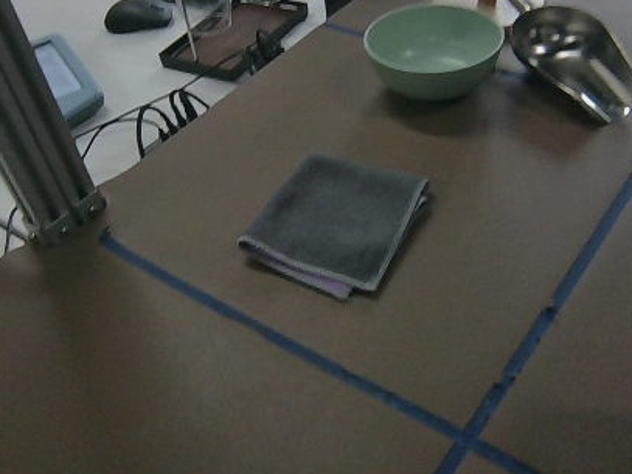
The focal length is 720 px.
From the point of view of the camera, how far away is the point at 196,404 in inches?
18.92

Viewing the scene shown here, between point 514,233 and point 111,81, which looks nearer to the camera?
point 514,233

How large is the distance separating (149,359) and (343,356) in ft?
0.447

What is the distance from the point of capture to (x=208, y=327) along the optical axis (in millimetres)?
521

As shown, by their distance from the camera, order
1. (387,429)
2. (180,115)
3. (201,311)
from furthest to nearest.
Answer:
(180,115) → (201,311) → (387,429)

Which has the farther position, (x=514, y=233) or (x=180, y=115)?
(x=180, y=115)

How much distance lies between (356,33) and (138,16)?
14.92 inches

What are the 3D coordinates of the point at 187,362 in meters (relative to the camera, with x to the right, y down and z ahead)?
(-0.090, 0.087, 0.502)

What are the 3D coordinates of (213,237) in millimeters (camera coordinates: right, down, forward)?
(-83, 0, 581)

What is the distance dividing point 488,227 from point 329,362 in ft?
0.549

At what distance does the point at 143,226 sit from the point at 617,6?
0.525 m

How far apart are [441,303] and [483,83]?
0.270 metres

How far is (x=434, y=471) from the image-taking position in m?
0.438

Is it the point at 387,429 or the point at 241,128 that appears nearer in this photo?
the point at 387,429

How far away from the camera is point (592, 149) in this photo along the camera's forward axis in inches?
23.87

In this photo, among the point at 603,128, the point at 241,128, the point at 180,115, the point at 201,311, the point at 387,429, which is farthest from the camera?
the point at 180,115

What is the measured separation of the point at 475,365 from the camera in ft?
1.576

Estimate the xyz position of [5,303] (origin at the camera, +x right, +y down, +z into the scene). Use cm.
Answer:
(-24.0, 5.2, 55.3)

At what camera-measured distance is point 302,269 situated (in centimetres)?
55.0

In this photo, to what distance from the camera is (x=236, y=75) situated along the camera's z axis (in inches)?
34.97

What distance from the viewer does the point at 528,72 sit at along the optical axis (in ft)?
2.266

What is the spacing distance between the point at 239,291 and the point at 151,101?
42.6 centimetres

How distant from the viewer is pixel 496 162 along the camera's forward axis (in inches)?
24.00
